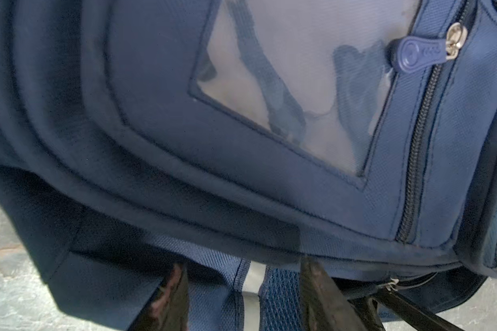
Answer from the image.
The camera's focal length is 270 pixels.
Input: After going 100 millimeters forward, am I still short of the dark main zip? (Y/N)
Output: N
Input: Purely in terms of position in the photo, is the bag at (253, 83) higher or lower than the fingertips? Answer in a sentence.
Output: The bag at (253, 83) is higher in the photo.
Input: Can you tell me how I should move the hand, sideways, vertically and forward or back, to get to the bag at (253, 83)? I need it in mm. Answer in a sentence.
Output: From the current fingertip position, the bag is reached by moving 4 millimeters right, 57 millimeters up and 31 millimeters forward.
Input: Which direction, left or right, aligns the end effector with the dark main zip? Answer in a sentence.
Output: The dark main zip lies to the gripper's right.
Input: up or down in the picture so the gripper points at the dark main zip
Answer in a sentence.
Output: Judging by the wrist camera, the tool tip reaches alignment with the dark main zip by moving up.
